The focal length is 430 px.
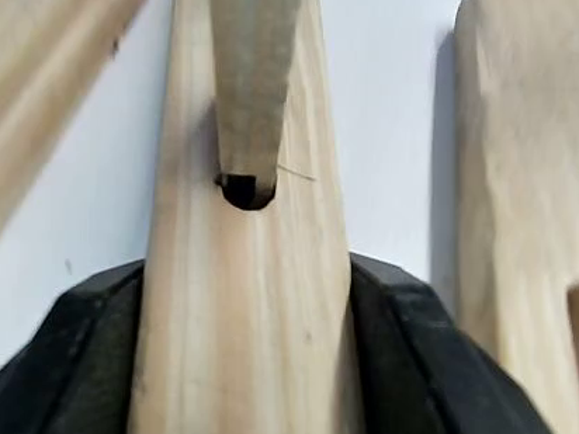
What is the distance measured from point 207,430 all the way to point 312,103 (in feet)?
0.25

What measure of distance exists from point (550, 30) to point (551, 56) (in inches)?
0.44

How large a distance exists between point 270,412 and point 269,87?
0.171ft

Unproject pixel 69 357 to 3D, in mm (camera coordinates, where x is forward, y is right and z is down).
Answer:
(58, -31, 20)

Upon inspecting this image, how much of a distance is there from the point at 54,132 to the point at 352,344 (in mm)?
110

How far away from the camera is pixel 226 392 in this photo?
72mm

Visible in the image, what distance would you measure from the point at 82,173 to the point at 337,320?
91 mm

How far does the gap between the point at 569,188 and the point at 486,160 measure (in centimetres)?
2.0

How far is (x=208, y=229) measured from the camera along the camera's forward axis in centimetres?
8.3

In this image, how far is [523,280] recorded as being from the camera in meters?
0.10

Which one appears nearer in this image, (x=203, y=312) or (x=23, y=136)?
(x=203, y=312)

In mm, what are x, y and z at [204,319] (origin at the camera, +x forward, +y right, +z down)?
(75, -15, 18)

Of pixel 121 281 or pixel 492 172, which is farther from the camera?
pixel 492 172

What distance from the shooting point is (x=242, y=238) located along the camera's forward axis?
0.08 metres

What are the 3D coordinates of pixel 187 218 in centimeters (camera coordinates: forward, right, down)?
(8.4, -2.1, 0.0)

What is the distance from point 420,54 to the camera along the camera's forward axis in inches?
5.98

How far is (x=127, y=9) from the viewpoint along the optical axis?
153 mm

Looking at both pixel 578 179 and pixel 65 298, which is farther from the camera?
pixel 578 179

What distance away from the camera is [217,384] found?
0.237 feet

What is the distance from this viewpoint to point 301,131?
99 mm

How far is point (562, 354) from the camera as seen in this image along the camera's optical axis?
91 mm
